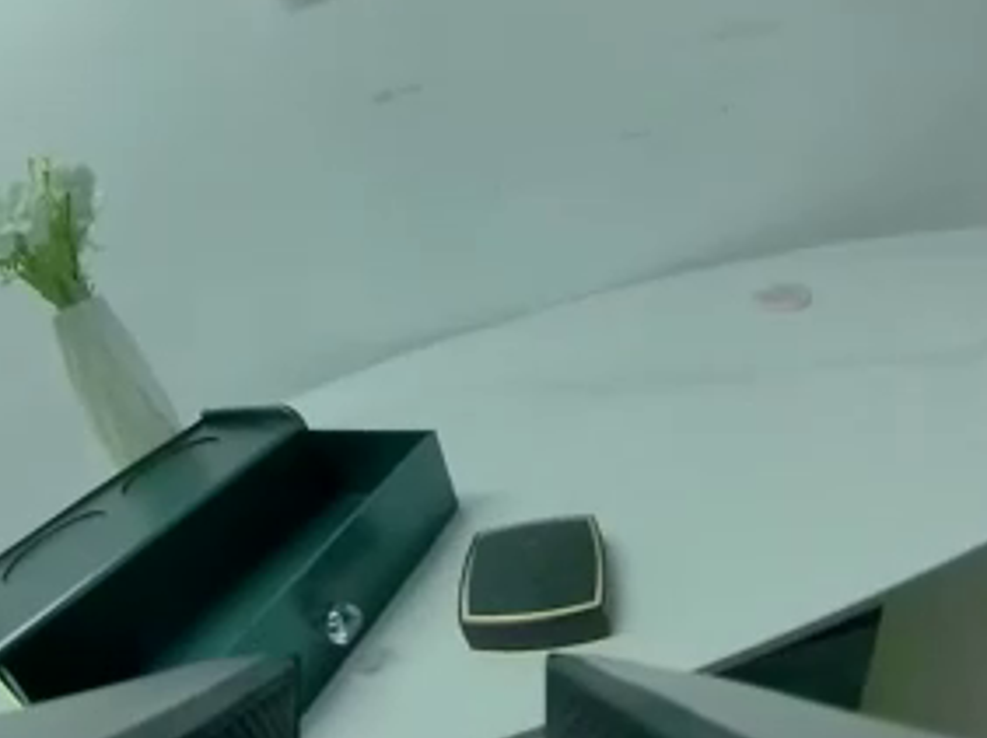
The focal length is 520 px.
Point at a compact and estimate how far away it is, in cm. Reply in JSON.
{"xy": [533, 582], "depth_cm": 22.2}
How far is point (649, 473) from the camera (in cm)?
28.7
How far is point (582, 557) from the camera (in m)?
0.225
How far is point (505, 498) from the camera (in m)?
0.320
